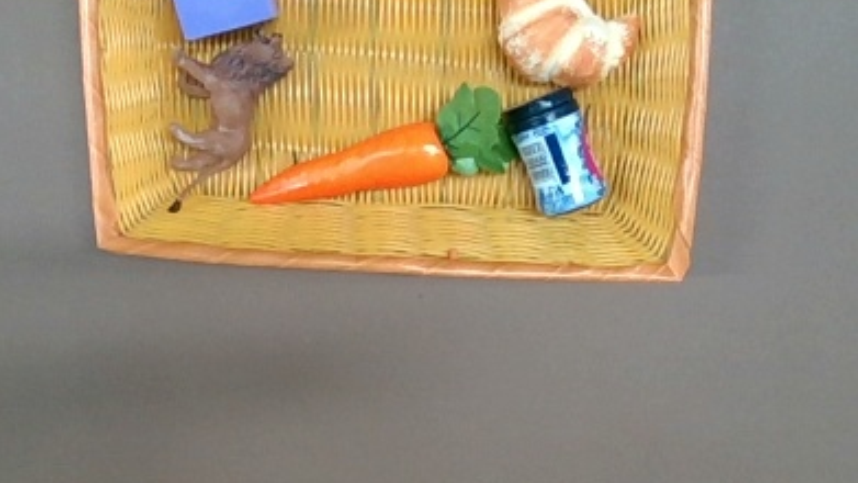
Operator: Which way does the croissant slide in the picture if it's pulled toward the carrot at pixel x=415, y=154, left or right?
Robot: left
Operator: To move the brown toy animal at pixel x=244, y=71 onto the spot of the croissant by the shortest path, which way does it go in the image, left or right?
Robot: right
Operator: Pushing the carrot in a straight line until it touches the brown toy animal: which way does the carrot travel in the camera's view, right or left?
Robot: left
